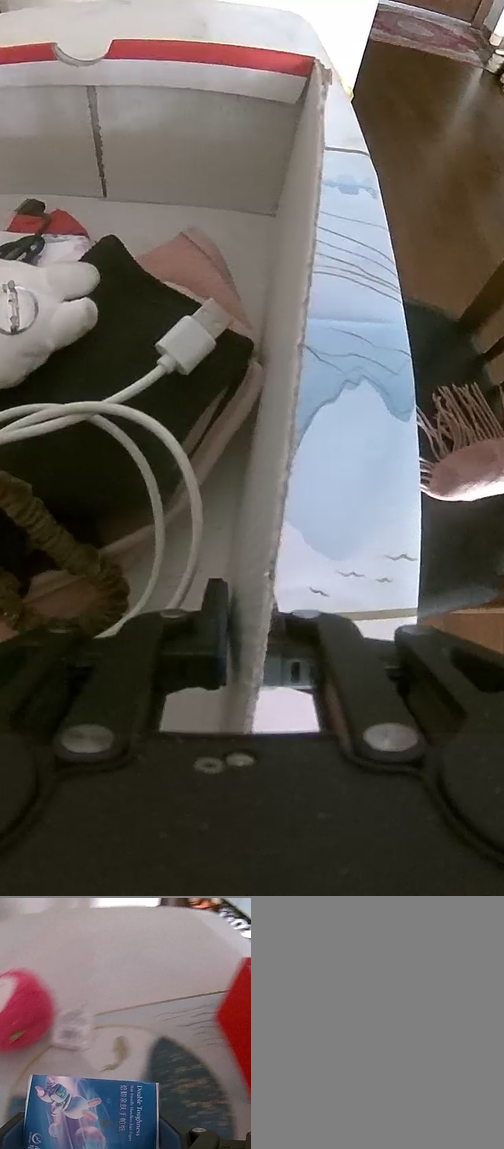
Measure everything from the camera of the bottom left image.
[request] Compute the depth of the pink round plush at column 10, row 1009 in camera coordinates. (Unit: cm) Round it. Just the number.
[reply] 23
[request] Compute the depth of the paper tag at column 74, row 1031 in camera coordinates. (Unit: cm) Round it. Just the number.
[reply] 30
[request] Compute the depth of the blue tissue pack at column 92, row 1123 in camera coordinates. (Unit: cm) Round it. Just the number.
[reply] 13
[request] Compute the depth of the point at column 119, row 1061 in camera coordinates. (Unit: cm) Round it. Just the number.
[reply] 30
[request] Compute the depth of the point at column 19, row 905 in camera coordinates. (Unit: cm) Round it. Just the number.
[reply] 105
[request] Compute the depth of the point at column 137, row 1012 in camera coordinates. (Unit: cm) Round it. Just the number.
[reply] 35
